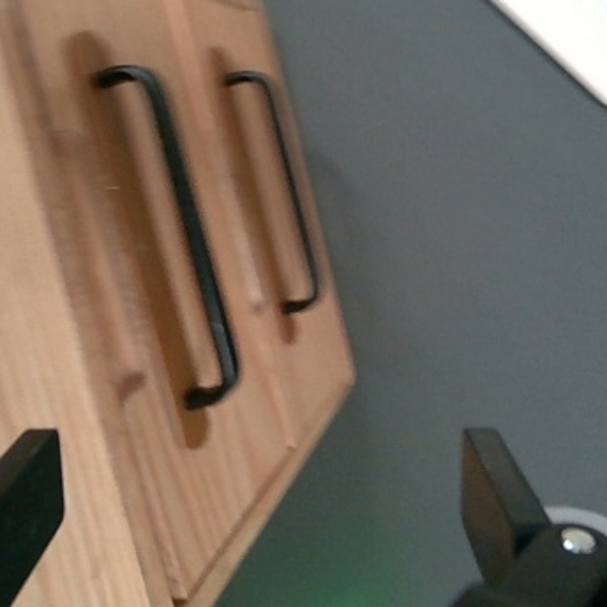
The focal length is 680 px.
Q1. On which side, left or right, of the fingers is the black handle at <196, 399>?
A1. left

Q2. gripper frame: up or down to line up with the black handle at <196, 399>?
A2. down

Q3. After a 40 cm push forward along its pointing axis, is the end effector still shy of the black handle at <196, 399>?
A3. no

